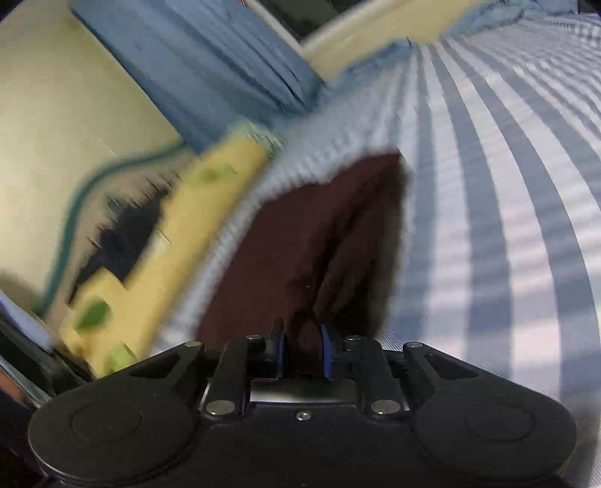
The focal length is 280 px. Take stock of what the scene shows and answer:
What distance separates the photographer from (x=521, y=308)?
0.133 meters

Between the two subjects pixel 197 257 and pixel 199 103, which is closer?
pixel 197 257

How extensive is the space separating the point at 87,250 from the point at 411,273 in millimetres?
1421

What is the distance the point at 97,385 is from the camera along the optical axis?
5.3 cm

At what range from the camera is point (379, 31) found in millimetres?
933

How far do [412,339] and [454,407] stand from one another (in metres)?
0.139

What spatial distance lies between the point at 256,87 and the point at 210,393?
4.933 ft

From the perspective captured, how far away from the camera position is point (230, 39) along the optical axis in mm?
974

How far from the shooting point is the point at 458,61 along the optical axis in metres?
0.503

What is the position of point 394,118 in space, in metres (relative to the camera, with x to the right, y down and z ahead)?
(0.177, -0.278, 0.487)

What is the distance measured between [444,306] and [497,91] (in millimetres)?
384

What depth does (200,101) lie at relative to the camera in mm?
1405

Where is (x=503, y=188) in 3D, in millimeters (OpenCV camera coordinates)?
(180, -64, 202)

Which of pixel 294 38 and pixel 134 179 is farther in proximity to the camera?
pixel 134 179

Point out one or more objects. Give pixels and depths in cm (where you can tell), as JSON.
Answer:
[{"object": "bed", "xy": [507, 225], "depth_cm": 17.8}, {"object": "maroon garment", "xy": [319, 240]}]

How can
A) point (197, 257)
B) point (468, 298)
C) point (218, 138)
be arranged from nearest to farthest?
point (468, 298) < point (197, 257) < point (218, 138)

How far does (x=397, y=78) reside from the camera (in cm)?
71.2

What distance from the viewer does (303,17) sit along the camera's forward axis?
1.045 meters
